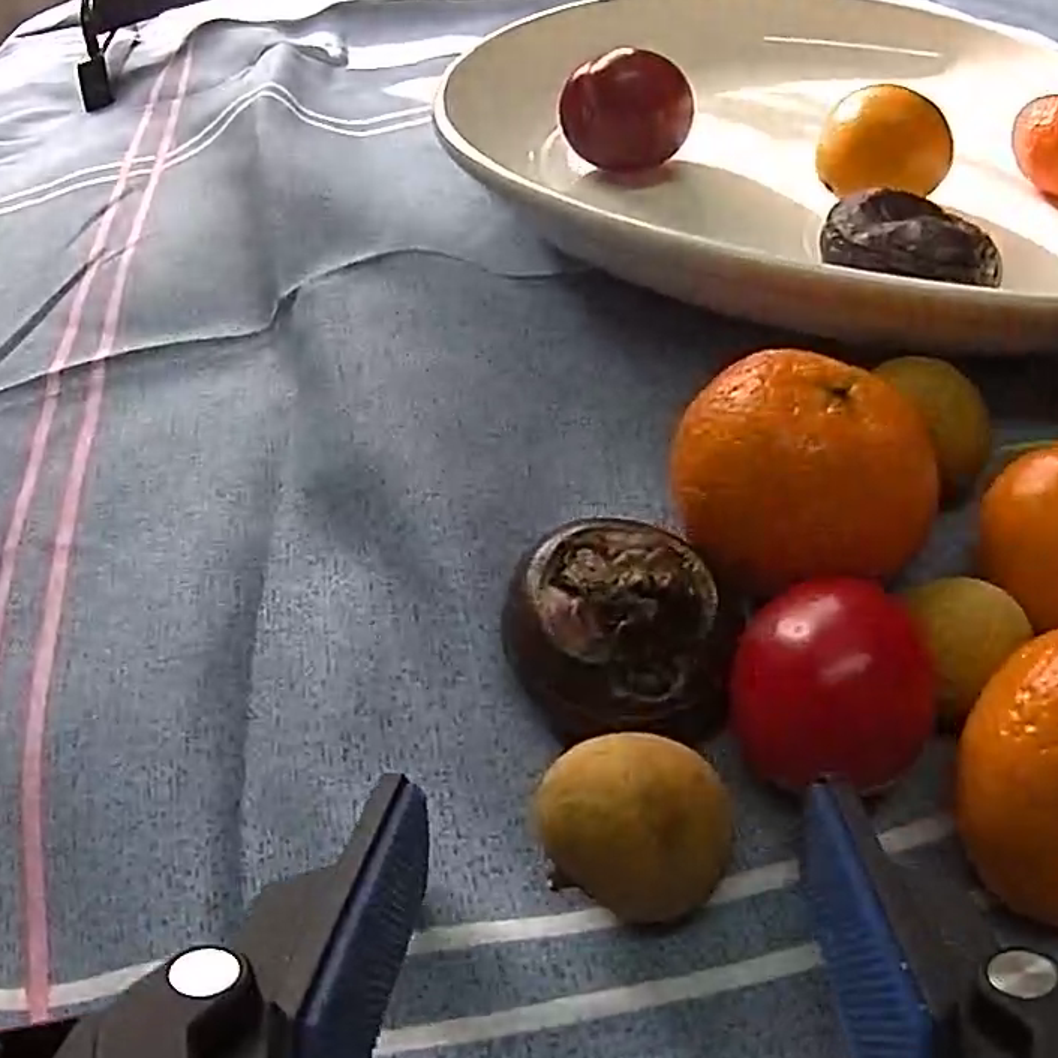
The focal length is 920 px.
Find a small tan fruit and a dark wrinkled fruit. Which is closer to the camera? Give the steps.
Small tan fruit: pixel (636, 826), depth: about 11.2 cm
Dark wrinkled fruit: pixel (908, 242), depth: about 18.7 cm
Comparison: 11.2 < 18.7
Closer to the camera: small tan fruit
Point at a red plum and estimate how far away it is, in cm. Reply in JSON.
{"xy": [624, 108], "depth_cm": 23.7}
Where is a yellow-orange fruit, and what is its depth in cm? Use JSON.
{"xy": [883, 140], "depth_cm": 22.3}
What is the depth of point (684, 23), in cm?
32.3
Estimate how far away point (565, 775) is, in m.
0.116
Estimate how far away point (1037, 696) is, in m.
0.109
